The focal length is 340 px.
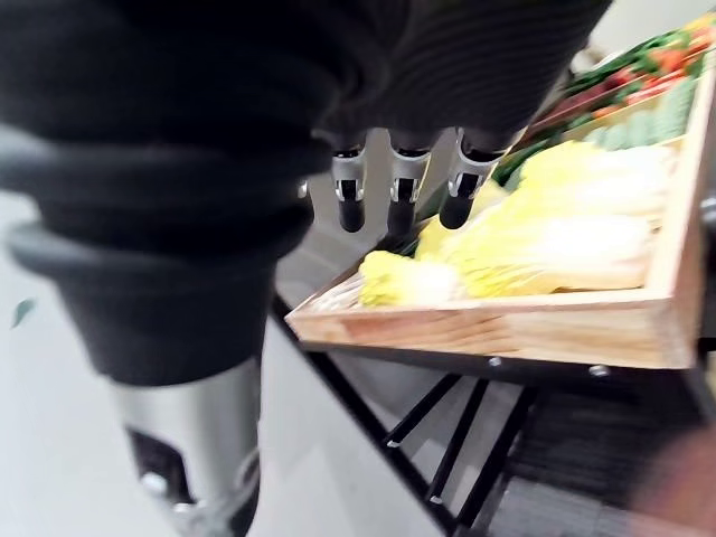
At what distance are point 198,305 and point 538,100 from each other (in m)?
0.09

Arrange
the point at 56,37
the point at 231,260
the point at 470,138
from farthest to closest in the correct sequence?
the point at 470,138
the point at 231,260
the point at 56,37

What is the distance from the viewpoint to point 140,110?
0.04m

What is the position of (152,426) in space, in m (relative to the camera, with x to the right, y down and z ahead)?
(-0.038, 0.028, 0.065)

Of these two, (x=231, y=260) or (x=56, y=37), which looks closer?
(x=56, y=37)

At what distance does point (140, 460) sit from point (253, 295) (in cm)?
4.3

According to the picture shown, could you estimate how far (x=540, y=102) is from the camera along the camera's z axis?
0.267 ft

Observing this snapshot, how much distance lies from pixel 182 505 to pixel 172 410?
25 millimetres

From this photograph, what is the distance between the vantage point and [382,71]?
0.06m

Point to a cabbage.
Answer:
(536, 241)

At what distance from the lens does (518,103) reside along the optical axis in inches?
3.14

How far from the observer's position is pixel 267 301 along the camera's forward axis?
0.226ft

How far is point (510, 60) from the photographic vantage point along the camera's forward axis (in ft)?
0.22

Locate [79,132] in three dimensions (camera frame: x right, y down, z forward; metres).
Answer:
(-0.034, -0.019, 0.042)

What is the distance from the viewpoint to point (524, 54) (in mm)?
66

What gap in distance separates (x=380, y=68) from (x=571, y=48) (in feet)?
0.13

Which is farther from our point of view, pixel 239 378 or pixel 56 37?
pixel 239 378

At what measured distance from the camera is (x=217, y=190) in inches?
1.96
